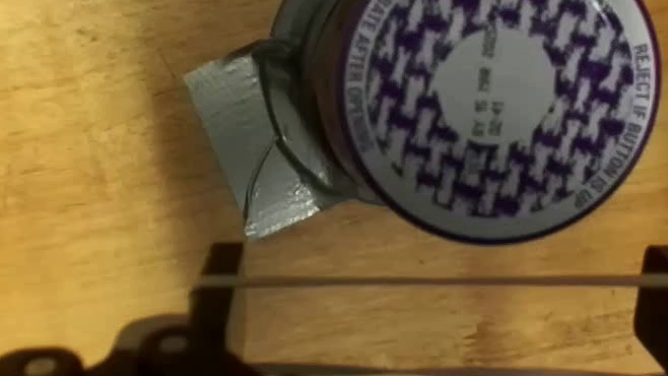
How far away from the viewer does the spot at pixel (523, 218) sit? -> 6.2in
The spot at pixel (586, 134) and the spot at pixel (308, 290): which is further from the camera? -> the spot at pixel (308, 290)
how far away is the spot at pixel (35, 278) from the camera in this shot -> 11.6in
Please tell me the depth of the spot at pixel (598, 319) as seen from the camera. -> 12.1in
